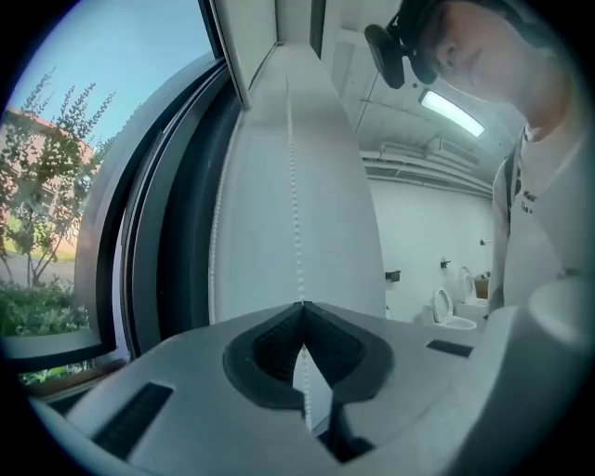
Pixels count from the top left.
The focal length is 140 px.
<question>What's the range from the camera to the point at (311,255)? Report lengths in mm. Answer in JSON.</question>
<answer>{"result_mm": 164}</answer>
<question>how far away is the point at (298,136) from the camera in this shot
Report lengths in mm. Answer in JSON.</question>
<answer>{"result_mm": 205}</answer>
<question>I want to know how far the point at (363,136) is from the camera. Report lengths in mm. Answer in JSON.</question>
<answer>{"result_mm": 1506}</answer>
<question>What's the range from the camera to the point at (300,251)? Report lengths in mm. Answer in JSON.</question>
<answer>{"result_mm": 166}</answer>
<question>What's the distance from my viewpoint to the point at (337,225)? Report lengths in mm. Answer in JSON.</question>
<answer>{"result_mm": 170}</answer>
